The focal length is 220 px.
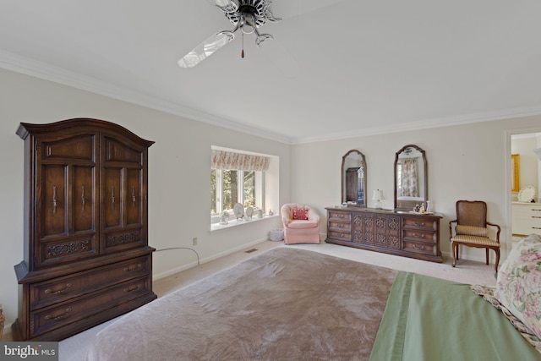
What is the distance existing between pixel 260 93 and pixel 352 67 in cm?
112

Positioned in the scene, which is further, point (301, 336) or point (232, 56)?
point (232, 56)

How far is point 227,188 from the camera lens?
4652 millimetres

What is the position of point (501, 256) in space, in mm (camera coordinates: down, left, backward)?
(1208, -3670, -3537)

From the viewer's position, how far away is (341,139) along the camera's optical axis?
508 centimetres

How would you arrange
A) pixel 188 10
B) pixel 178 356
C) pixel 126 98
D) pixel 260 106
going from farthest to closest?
pixel 260 106
pixel 126 98
pixel 188 10
pixel 178 356

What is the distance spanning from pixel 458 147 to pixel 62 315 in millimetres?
5719

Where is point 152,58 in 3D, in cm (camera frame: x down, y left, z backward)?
(-111, 108, -204)

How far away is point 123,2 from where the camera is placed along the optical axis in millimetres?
1413

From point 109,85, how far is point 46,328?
2.42 metres

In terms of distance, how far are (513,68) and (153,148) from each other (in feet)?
13.5

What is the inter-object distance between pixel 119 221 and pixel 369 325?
2417 mm

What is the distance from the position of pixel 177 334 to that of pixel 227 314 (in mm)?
251

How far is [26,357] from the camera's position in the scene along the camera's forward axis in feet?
5.00

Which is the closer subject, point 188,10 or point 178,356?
point 178,356

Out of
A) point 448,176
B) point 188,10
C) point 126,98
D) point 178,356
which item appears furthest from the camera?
point 448,176

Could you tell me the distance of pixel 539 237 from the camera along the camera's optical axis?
4.11ft

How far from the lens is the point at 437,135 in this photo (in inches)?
160

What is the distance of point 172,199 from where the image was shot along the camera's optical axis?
324 cm

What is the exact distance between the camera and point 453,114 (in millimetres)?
3729

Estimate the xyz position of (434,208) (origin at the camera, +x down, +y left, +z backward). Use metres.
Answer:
(0.51, -3.03, -4.11)

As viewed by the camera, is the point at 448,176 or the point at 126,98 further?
the point at 448,176

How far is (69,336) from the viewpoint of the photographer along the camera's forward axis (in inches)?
75.2
